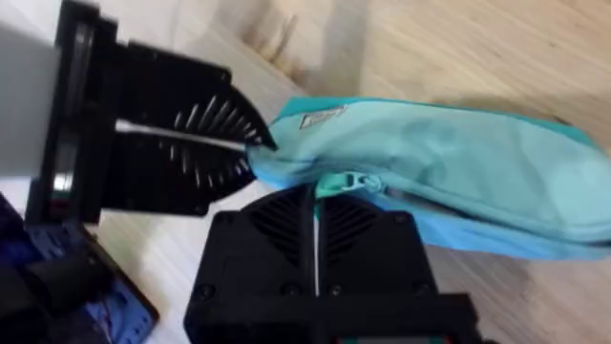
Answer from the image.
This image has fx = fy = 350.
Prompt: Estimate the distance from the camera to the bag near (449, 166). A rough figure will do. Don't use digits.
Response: Twenty centimetres

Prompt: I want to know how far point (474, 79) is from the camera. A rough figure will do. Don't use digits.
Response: Twenty-four centimetres

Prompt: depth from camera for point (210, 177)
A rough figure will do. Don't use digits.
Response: Twenty centimetres

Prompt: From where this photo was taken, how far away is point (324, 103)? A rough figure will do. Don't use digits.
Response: Twenty-five centimetres

